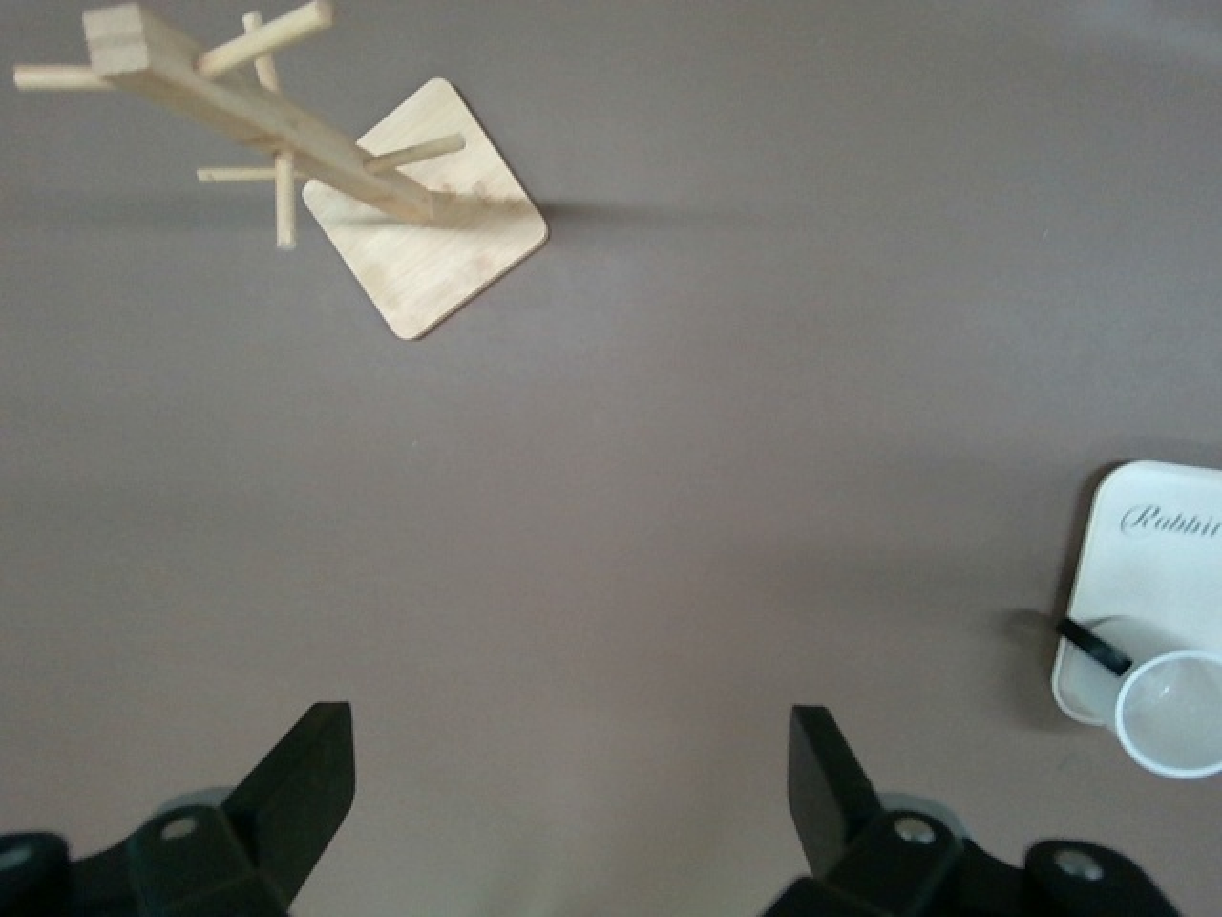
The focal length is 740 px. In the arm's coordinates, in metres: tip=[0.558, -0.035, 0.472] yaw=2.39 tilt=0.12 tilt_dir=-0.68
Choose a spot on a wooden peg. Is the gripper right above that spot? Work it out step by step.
Wooden peg: pixel (218, 65)
Spot straight below the gripper: (673, 485)
Offset right in the image: about -0.181 m
Offset up in the image: about 0.225 m
Image right, in the arm's axes = (cos(yaw), sin(yaw)) = (cos(2.39), sin(2.39)) = (-0.731, 0.683)
Image up, in the arm's axes = (-sin(yaw), cos(yaw)) = (-0.683, -0.731)
Move = offset right * image right + offset up * image up = -0.181 * (-0.731, 0.683) + 0.225 * (-0.683, -0.731) = (-0.021, -0.288) m
Target = tip + move = (0.558, -0.035) + (-0.021, -0.288) = (0.537, -0.323) m
Distance to move = sqrt((-0.021)^2 + (-0.288)^2) = 0.289 m
Lined up (within 0.02 m)? 0.289 >= 0.02, so no
